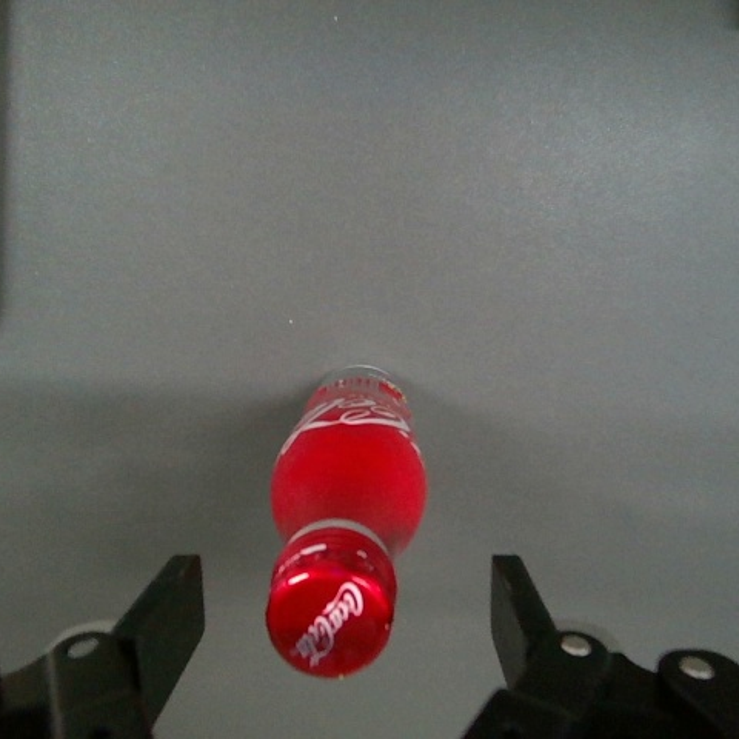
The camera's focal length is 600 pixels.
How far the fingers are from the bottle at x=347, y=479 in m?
0.025
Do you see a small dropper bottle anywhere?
no
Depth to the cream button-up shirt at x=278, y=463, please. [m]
not in the image
